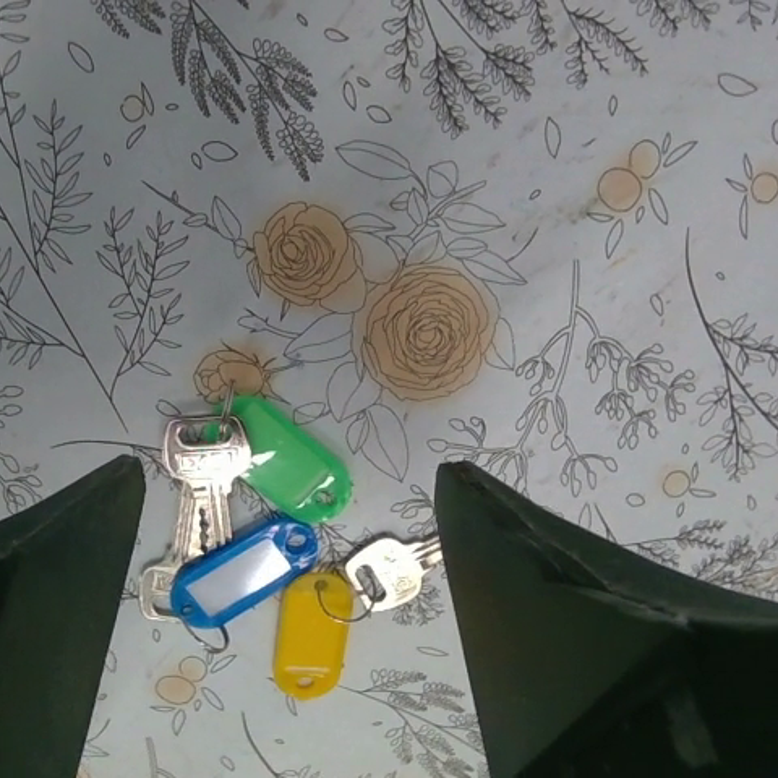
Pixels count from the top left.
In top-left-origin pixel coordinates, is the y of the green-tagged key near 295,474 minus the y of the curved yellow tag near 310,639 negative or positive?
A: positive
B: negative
B
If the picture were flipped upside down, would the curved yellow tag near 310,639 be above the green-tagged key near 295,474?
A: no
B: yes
B
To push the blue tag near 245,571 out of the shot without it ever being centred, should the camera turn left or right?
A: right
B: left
A
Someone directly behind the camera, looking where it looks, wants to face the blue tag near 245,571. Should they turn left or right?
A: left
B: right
A
